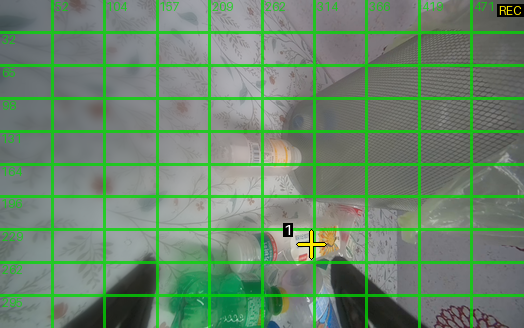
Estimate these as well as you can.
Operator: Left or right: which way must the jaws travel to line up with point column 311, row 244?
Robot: Point column 311, row 244? right.
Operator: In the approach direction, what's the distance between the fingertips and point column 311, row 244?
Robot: 133 mm along the approach axis.
